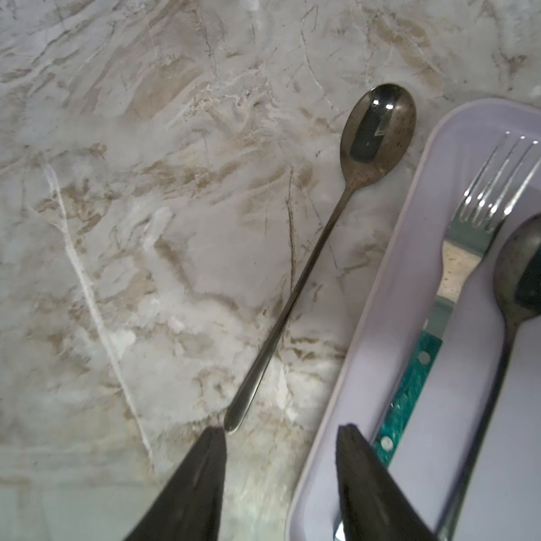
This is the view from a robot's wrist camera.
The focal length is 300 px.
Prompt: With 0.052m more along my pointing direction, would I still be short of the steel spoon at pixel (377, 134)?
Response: yes

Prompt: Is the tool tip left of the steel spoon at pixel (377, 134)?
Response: yes

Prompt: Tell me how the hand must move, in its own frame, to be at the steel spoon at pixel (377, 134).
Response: 0.052m to the right, 0.075m up, 0.124m forward

